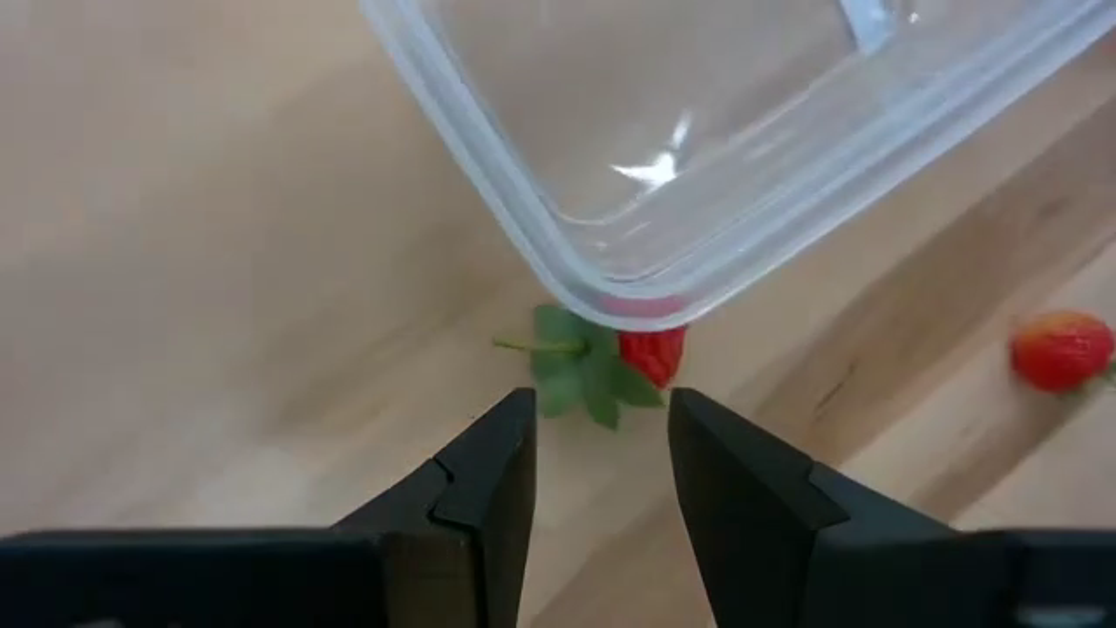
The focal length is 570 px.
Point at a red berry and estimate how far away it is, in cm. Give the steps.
Location: (649, 348)
Edges: (626, 361), (680, 357)
Span in pixels = √((680 - 626)² + (361 - 357)²) = 54 px
Real span ≈ 1.6 cm
Distance from the camera = focal length × real span / span in pixels = 570 × 1.6 / 54 = 16.9 cm
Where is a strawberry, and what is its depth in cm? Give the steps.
Location: (1064, 346)
Edges: (1063, 311), (1063, 391)
Span in pixels = 391 - 311 = 80 px
Real span ≈ 2.6 cm
Distance from the camera = focal length × real span / span in pixels = 570 × 2.6 / 80 = 18.5 cm
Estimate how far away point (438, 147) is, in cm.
14.8
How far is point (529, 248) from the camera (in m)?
0.138
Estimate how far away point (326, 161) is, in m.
0.142
